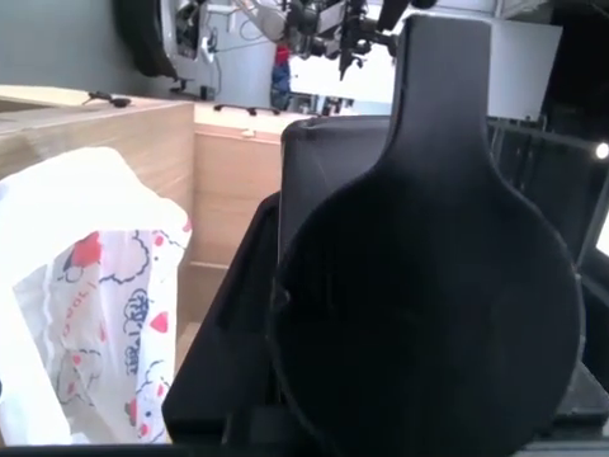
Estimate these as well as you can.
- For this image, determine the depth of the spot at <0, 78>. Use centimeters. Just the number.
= 116.5
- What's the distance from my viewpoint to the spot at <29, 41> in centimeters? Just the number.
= 124.7
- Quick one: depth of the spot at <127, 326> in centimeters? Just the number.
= 45.9
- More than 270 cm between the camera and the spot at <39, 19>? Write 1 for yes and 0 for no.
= 0
